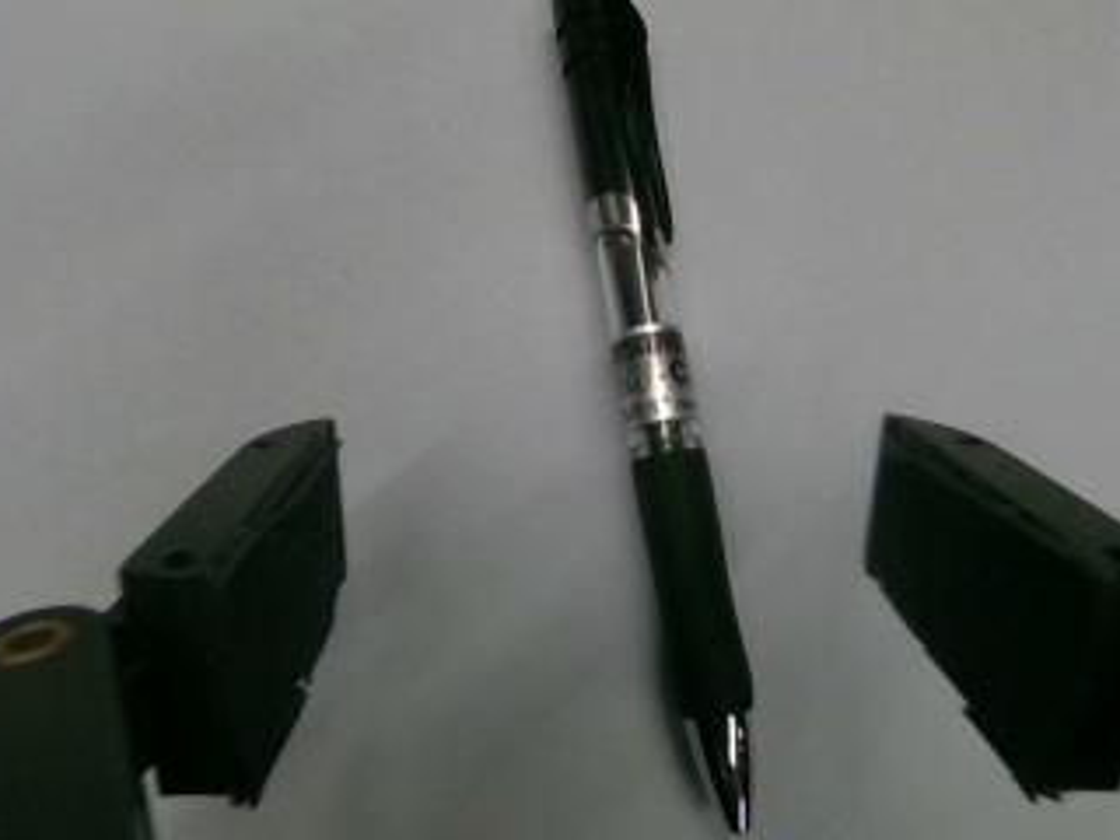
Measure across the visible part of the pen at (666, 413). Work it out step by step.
True span ≈ 1.1 cm
Edges: (626, 420), (695, 409)
Span in the image = √((695 - 626)² + (420 - 409)²) = 70 px
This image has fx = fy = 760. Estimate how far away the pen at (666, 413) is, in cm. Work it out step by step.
Distance = focal length · true span / span in the image = 760 · 1.1 / 70 = 11.9 cm
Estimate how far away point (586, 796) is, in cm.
11.6
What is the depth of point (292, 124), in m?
0.139
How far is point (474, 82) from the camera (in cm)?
14.3
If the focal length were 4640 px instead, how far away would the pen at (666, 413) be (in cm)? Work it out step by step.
Distance = focal length · true span / span in the image = 4640 · 1.1 / 70 = 72.9 cm
